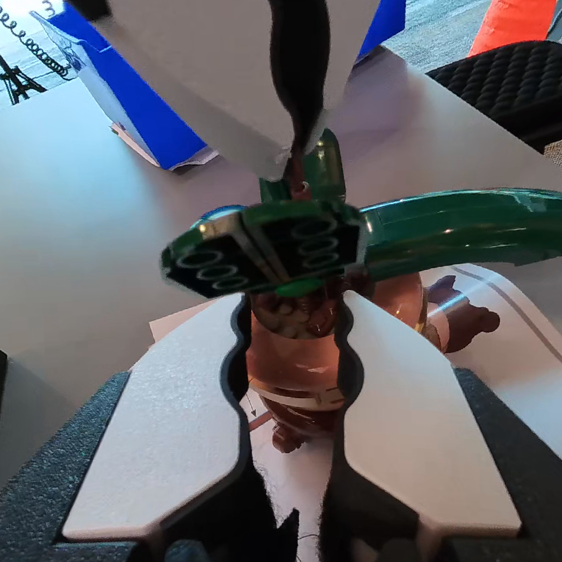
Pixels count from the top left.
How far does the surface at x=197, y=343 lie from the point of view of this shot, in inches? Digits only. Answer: 4.0
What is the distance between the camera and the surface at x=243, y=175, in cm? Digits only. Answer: 35.1
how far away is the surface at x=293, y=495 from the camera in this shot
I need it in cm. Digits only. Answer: 17.5
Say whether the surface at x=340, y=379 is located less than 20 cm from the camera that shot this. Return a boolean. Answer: True
